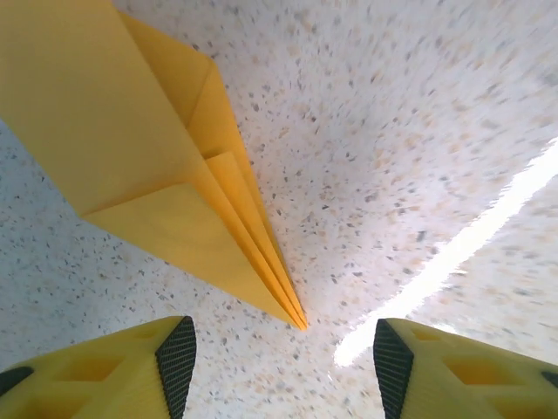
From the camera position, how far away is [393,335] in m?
0.079

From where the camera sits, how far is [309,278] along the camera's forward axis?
0.170 meters

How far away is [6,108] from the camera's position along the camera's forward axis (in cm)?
16.4

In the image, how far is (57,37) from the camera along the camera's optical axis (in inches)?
5.20

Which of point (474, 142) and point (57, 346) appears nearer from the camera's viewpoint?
point (474, 142)

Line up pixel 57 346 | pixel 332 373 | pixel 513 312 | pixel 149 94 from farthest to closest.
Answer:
1. pixel 57 346
2. pixel 332 373
3. pixel 513 312
4. pixel 149 94

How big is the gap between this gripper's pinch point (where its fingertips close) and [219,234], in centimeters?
7.1

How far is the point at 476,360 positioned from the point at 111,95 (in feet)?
0.500

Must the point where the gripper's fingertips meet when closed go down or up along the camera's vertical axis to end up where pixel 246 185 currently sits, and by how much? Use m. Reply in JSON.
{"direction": "up", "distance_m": 0.045}

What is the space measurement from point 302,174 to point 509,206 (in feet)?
0.300

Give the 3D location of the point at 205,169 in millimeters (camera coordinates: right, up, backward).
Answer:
(-31, 16, -143)

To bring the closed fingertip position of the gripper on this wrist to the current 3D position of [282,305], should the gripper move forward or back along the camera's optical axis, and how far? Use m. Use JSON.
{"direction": "forward", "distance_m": 0.074}

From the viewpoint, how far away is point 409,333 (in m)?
0.078

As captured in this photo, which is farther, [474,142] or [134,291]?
[134,291]

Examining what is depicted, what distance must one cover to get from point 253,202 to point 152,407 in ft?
0.318

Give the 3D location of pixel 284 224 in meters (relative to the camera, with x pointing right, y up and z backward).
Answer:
(0.003, -0.008, -0.167)

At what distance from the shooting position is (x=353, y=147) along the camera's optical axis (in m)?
0.154

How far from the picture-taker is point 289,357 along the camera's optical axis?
0.592 feet

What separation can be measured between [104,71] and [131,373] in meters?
0.119

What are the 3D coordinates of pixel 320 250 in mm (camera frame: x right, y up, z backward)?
(20, -20, -166)

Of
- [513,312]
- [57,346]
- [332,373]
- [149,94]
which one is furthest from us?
[57,346]

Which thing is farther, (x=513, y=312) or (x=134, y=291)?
(x=134, y=291)

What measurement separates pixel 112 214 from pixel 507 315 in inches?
7.79

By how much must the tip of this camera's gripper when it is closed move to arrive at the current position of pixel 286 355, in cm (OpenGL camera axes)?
(0.3, -4.4, -8.7)

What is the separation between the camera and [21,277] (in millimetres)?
204

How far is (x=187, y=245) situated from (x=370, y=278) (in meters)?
0.090

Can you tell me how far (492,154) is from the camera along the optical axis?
0.472ft
